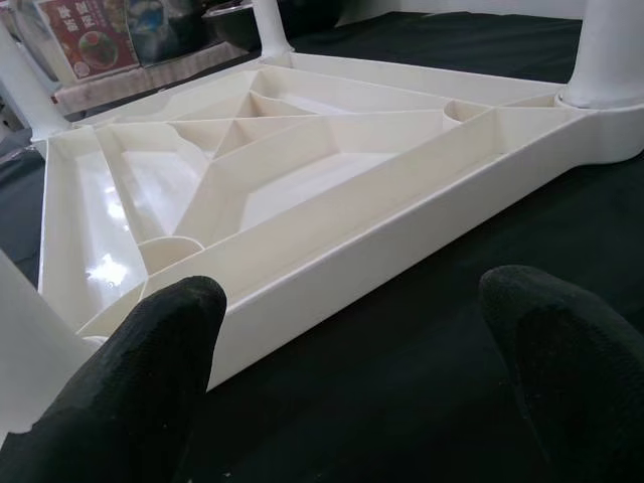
the spot at (414,415) observed depth: 14.7 cm.
depth at the spot at (11,338): 10.6 cm.
depth at the spot at (227,40): 90.4 cm.
the spot at (435,422) depth estimate: 14.3 cm.
the spot at (141,428) depth estimate: 6.2 cm.
camera depth of the spot at (298,88): 47.7 cm.
